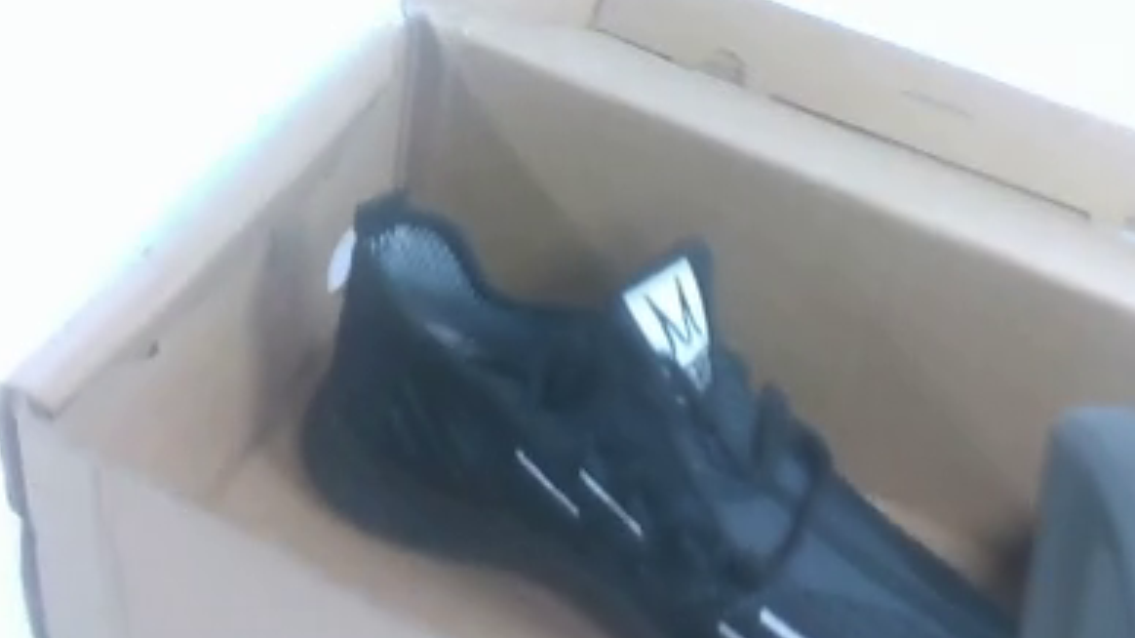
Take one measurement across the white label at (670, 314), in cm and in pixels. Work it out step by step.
Actual size ≈ 3.5 cm
Edge pixels: (655, 275), (699, 386)
Apparent size = √((699 − 655)² + (386 − 275)²) = 119 px
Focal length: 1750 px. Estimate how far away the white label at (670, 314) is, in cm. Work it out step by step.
Distance from the camera = focal length × actual size / apparent size = 1750 × 3.5 / 119 = 51.5 cm
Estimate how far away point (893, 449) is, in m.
0.602
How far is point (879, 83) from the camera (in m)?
0.556
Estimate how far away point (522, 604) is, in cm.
56.3
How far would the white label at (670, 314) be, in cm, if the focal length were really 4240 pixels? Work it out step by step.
Distance from the camera = focal length × actual size / apparent size = 4240 × 3.5 / 119 = 124.7 cm
